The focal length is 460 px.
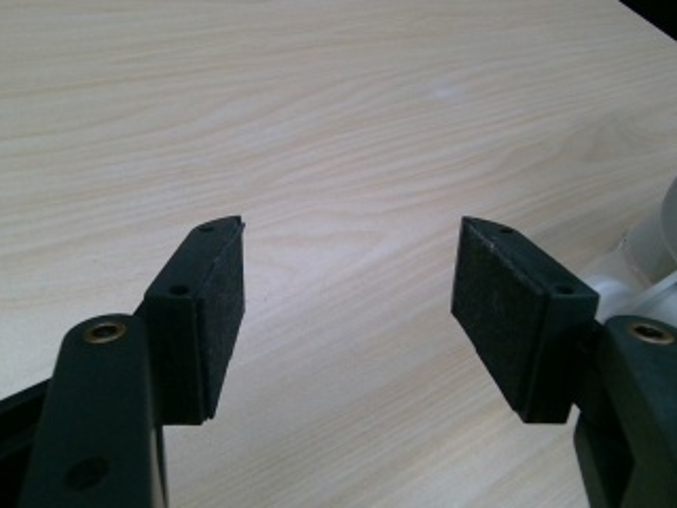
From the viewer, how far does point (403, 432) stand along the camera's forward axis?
20.2cm

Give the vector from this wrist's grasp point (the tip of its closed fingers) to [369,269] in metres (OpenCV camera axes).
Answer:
(0.011, 0.006, 0.136)

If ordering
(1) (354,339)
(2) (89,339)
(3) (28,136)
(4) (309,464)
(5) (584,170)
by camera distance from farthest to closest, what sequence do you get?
(5) (584,170) → (3) (28,136) → (1) (354,339) → (4) (309,464) → (2) (89,339)

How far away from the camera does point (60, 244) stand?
213 millimetres

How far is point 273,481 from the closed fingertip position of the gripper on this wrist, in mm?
114

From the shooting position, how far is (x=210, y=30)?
33.9 centimetres

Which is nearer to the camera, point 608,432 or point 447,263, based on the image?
point 608,432

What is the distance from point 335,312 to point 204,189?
3.95 inches

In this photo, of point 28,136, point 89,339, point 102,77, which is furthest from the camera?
point 102,77

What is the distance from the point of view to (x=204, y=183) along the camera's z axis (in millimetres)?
255

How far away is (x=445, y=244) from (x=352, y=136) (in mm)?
97

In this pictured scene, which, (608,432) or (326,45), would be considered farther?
(326,45)

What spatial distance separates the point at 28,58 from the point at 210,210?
16.4cm

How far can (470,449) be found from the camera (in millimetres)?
205

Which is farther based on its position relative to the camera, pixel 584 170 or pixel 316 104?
pixel 584 170

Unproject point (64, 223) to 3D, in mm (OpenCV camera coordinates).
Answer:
(-135, -15, 220)

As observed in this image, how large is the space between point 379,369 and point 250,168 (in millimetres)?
137

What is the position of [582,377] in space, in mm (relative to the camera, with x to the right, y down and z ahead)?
(41, 21, 79)

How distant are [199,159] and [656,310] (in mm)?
230

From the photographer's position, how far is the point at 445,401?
21.5 cm

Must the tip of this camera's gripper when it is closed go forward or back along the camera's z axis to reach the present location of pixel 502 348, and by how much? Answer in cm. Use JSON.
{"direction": "back", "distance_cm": 1.9}

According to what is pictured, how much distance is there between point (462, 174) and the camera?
31.1cm

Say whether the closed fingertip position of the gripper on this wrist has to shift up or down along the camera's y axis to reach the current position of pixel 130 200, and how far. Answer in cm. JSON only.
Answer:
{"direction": "up", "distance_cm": 3.0}

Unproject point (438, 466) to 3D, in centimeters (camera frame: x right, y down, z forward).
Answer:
(4.3, 9.1, 19.8)

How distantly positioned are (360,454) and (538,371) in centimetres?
12.9

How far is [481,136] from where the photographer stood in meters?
0.341

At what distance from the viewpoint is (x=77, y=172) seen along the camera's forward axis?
0.239 metres
